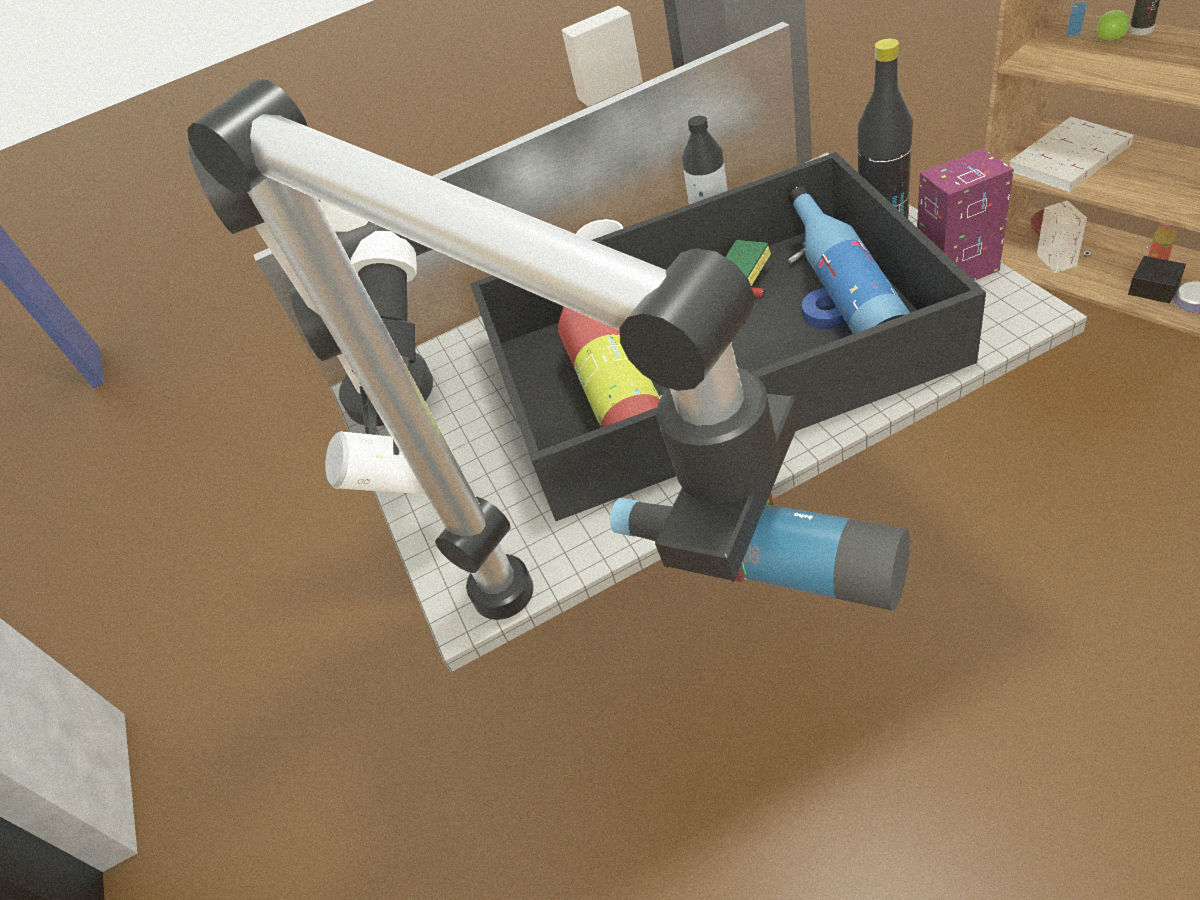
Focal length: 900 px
How far is the spot at pixel x=528, y=673 away from the box at x=967, y=210? -> 1.25 m
Depth reading at the spot at pixel x=1064, y=734? -> 1.62 m
Could you check which is nearer to the camera, the bottle at x=804, y=551 or the spot at pixel x=1025, y=697? -> The bottle at x=804, y=551
For the spot at pixel x=882, y=366 and the spot at pixel x=419, y=202, which is farther from the camera? -> The spot at pixel x=882, y=366
Tell me how far into the scene the box at x=967, y=210 sits, measured from the camera. -> 1.22 m
Taking depth into account, what's the distance between the spot at pixel x=1025, y=697 and the bottle at x=804, y=551? -> 1.27 m
